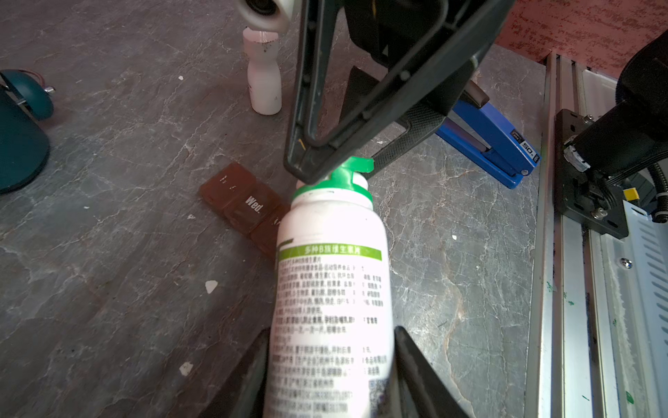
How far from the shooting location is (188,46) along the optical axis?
312 millimetres

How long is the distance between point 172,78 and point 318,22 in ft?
0.921

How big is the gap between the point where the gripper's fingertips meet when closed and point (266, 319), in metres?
0.092

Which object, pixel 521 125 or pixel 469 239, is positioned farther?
pixel 521 125

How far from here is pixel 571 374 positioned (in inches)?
7.14

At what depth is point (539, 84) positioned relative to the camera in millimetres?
404

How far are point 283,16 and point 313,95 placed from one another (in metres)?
0.090

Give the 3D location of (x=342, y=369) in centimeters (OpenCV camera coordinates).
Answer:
(0.3, 4.4, 6.9)

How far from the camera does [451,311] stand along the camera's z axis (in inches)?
7.54

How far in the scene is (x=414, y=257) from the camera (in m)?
0.211

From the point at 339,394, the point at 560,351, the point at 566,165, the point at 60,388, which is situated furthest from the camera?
the point at 566,165

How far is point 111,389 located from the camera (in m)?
0.140

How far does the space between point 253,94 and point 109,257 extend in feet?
0.610

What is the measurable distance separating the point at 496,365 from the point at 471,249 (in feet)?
0.287

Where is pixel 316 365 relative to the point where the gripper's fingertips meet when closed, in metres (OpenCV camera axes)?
(-0.004, -0.007, -0.025)

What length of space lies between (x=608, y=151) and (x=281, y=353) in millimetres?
379

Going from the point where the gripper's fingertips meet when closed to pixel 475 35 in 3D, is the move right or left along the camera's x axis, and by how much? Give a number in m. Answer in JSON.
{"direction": "right", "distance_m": 0.043}

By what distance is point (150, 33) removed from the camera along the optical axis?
12.34 inches

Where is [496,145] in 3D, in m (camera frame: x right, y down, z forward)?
(0.183, -0.064, 0.261)

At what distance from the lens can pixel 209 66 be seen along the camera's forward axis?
29.8 centimetres

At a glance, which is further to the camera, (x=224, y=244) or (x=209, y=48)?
(x=209, y=48)

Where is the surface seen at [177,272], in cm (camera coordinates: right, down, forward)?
(-11.5, 4.5, 17.6)

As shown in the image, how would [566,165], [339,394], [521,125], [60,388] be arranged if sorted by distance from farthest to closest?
[521,125] → [566,165] → [60,388] → [339,394]

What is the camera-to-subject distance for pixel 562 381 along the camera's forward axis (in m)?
0.178

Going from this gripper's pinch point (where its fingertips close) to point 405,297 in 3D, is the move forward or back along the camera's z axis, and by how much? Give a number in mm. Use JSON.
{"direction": "forward", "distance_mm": 98}

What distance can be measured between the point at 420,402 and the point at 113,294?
201 millimetres
